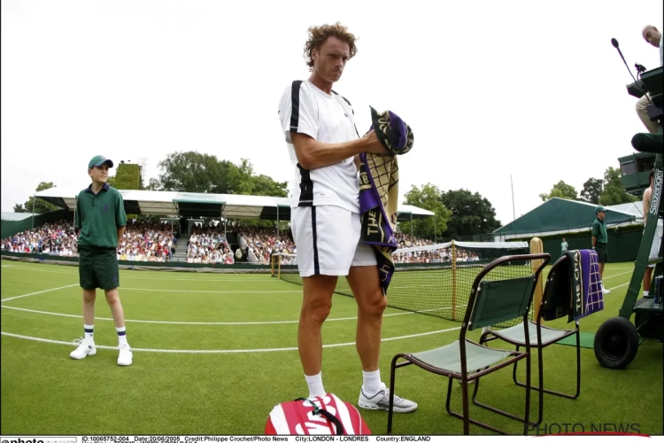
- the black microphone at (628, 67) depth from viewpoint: 266.9 cm
